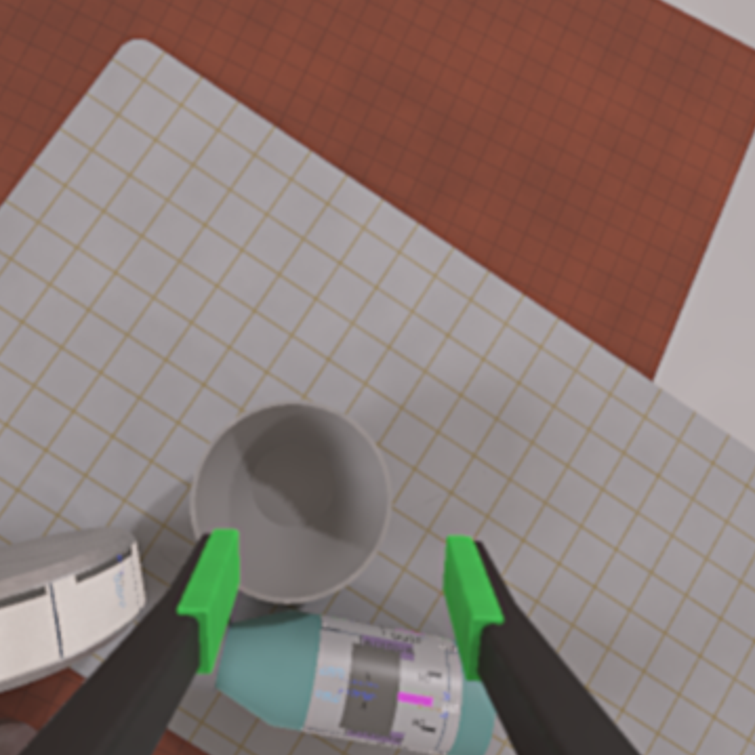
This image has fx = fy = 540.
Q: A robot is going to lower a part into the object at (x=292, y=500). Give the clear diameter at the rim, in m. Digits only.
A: 0.080
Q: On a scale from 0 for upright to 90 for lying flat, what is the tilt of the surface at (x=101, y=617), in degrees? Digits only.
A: 31
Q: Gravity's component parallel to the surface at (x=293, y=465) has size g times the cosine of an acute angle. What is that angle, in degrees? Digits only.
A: 90
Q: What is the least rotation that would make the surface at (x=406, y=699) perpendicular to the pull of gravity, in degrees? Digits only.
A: 14
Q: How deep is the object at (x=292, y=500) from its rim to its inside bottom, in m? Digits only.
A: 0.040
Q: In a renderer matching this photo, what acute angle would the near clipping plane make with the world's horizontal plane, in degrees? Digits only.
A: 9
